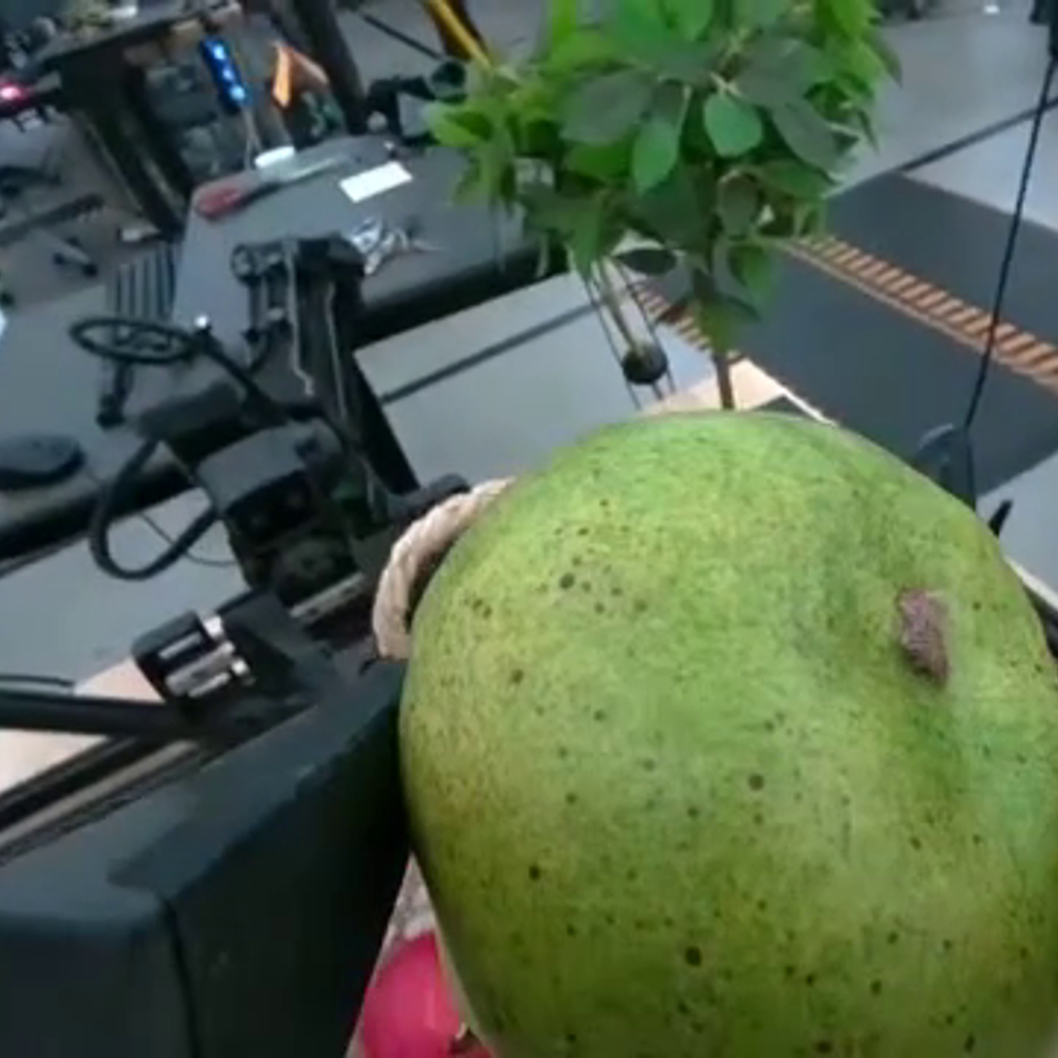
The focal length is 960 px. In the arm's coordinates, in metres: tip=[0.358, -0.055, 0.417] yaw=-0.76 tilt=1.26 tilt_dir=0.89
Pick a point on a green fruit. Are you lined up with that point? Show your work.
Green fruit: pixel (750, 774)
Where the gripper would land if lowered straight down: (761, 697)
Error right in the picture ~ 0.001 m
Error up in the picture ~ -0.026 m
Picture right, in the arm's axes = (cos(yaw), sin(yaw)) = (cos(-0.76), sin(-0.76)) = (0.725, -0.689)
Picture up, in the arm's axes = (-sin(yaw), cos(yaw)) = (0.689, 0.725)
Move = error right * picture right + error up * picture up = 0.001 * (0.725, -0.689) + (-0.026) * (0.689, 0.725) = (-0.017, -0.020) m
Goal = tip + move = (0.358, -0.055) + (-0.017, -0.020) = (0.341, -0.075) m
Length of the move = sqrt((-0.017)**2 + (-0.020)**2) = 0.026 m
Lined up (within 0.02 m)? 0.026 >= 0.02, so no
